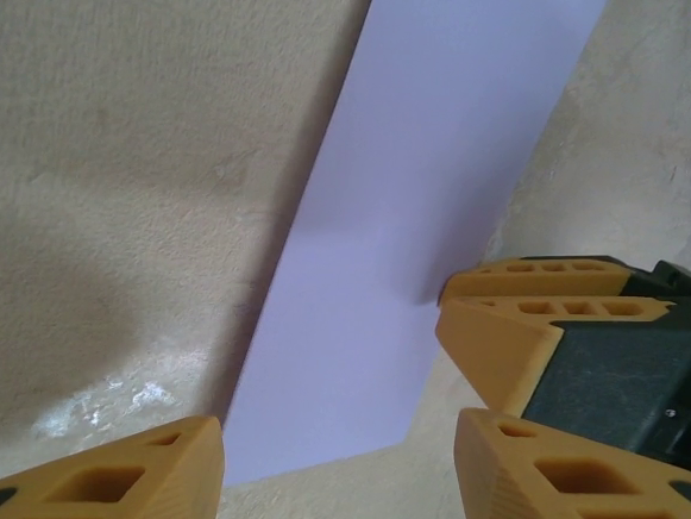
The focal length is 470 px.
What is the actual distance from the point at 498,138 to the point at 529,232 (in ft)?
0.195

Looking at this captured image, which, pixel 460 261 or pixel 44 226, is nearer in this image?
pixel 44 226

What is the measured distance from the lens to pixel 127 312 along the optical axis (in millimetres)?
96

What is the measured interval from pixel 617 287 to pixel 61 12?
0.175 metres

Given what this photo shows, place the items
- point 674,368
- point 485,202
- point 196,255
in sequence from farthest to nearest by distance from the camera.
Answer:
point 485,202, point 674,368, point 196,255

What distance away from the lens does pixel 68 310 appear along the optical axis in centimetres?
8.7

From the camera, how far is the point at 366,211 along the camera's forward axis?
134mm

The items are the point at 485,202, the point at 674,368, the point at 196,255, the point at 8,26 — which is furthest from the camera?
the point at 485,202

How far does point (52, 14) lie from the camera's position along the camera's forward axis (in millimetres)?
70

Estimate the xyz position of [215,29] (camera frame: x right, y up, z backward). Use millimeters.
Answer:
(-25, 44, -87)

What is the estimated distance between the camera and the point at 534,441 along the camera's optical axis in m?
0.076

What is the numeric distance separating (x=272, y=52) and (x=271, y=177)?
0.027 metres

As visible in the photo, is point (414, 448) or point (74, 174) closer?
point (74, 174)

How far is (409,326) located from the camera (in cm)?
17.0

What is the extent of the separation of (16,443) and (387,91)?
0.116 metres

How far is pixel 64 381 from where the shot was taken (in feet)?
0.301

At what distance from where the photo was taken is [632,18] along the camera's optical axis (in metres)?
0.199

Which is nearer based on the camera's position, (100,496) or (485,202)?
(100,496)

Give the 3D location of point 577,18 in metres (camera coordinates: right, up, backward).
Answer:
(0.084, 0.088, -0.170)

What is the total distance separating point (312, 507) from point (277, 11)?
162 mm

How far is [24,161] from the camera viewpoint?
0.074 meters

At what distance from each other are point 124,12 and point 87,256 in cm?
4.4

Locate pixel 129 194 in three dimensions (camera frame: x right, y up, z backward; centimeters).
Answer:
(-4.2, 1.2, -8.7)
